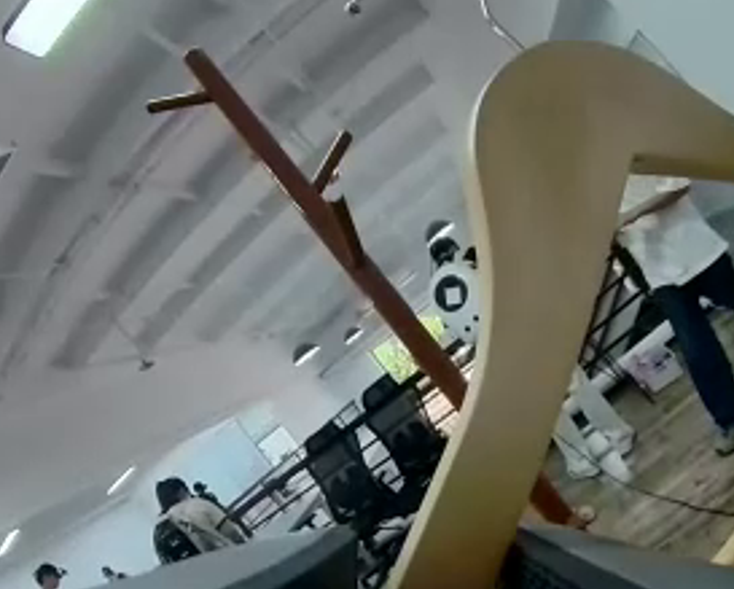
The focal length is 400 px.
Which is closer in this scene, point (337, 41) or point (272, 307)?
point (337, 41)

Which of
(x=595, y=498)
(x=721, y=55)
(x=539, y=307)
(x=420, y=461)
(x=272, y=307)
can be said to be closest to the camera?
(x=539, y=307)

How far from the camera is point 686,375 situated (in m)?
1.963

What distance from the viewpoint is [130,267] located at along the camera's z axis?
3.783 m

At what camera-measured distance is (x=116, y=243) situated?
3.424 m

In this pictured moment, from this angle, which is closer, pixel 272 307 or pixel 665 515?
pixel 665 515

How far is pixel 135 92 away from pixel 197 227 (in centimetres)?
177.9

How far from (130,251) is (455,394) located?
3.993 metres

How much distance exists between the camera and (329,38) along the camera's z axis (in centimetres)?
317.7

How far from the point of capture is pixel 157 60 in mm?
2201

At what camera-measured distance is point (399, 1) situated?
322.2 centimetres

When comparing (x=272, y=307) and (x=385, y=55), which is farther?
(x=272, y=307)

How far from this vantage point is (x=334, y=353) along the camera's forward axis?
17.857 ft

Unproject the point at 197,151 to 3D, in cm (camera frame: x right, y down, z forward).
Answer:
(-142.7, -120.7, 328.7)

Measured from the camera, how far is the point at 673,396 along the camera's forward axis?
6.216ft

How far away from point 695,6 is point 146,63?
9.165 feet

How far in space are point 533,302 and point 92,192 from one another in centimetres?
323.5

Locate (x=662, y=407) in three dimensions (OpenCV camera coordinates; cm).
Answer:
(168.4, 62.3, 190.1)

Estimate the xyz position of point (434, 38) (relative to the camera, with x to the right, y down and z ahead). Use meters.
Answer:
(0.626, -2.612, 3.785)

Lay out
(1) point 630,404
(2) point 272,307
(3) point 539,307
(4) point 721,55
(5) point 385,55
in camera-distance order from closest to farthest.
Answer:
1. (3) point 539,307
2. (4) point 721,55
3. (1) point 630,404
4. (5) point 385,55
5. (2) point 272,307

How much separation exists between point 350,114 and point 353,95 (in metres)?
0.222

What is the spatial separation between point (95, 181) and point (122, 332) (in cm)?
232.8

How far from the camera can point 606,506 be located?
5.247ft
